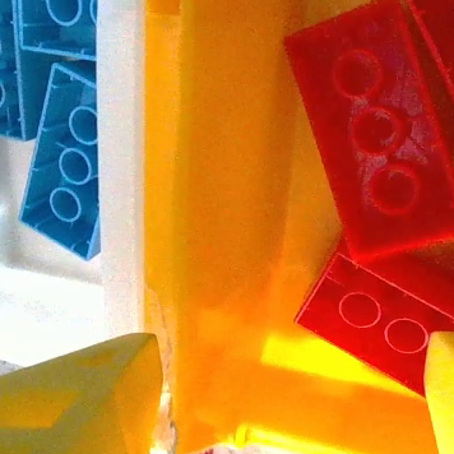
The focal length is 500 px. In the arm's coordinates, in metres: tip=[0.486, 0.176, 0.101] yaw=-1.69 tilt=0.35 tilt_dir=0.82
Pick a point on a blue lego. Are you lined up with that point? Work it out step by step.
Blue lego: at (60, 202)
Spot straight below the gripper: (346, 243)
Gap right in the image ≈ -0.101 m
Gap up in the image ≈ 0.004 m
Image right, in the arm's axes = (cos(yaw), sin(yaw)) = (cos(-1.69), sin(-1.69)) = (-0.119, -0.993)
Image up, in the arm's axes = (-sin(yaw), cos(yaw)) = (0.993, -0.119)
Move = gap right × image right + gap up × image up = -0.101 × (-0.119, -0.993) + 0.004 × (0.993, -0.119) = (0.016, 0.100) m
New position = tip + move = (0.486, 0.176) + (0.016, 0.100) = (0.502, 0.276) m
Distance to move = √(0.016² + 0.100²) = 0.101 m
Lined up (within 0.02 m)? 0.101 ≥ 0.02, so no
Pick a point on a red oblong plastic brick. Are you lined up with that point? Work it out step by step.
Red oblong plastic brick: at (369, 109)
Spot straight below the gripper: (346, 243)
Gap right in the image ≈ 0.008 m
Gap up in the image ≈ 0.041 m
Image right, in the arm's axes = (cos(yaw), sin(yaw)) = (cos(-1.69), sin(-1.69)) = (-0.119, -0.993)
Image up, in the arm's axes = (-sin(yaw), cos(yaw)) = (0.993, -0.119)
Move = gap right × image right + gap up × image up = 0.008 × (-0.119, -0.993) + 0.041 × (0.993, -0.119) = (0.040, -0.013) m
New position = tip + move = (0.486, 0.176) + (0.040, -0.013) = (0.526, 0.163) m
Distance to move = √(0.040² + (-0.013)²) = 0.042 m
Lined up (within 0.02 m)? 0.042 ≥ 0.02, so no
